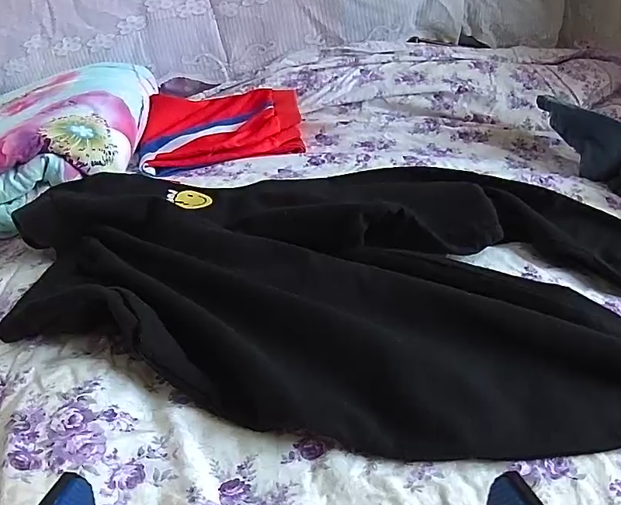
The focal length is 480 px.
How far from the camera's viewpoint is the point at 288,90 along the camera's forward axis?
694 mm

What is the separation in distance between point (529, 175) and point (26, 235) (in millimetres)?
577

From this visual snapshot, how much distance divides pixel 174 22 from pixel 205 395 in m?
0.74

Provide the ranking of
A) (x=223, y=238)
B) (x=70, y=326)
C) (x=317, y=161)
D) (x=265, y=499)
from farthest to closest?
(x=317, y=161) → (x=223, y=238) → (x=70, y=326) → (x=265, y=499)

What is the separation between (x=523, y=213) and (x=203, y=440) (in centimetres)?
34.5

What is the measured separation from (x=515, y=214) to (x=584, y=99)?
0.52m

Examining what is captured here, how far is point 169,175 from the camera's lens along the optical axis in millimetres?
600

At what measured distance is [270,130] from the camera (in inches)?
25.19

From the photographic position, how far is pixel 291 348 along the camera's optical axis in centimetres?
28.0

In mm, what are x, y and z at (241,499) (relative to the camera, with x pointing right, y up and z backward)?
(-34, -119, -209)

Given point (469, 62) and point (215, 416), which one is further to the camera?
point (469, 62)

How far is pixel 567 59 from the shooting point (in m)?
0.83

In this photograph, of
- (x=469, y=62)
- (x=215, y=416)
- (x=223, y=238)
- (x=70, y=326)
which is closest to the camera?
(x=215, y=416)

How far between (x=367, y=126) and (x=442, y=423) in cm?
55.4

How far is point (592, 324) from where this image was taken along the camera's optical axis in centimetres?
29.2

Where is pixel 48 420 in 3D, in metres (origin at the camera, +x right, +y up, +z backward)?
(-0.156, -0.094, -0.239)

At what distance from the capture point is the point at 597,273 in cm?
37.5

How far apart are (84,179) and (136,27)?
45.5 cm

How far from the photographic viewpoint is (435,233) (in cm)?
39.1

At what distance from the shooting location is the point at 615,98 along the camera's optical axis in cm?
76.5

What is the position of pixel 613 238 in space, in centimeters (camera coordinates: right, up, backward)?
(30.8, 2.9, -41.8)

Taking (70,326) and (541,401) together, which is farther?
(70,326)

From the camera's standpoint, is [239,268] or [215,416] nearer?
[215,416]
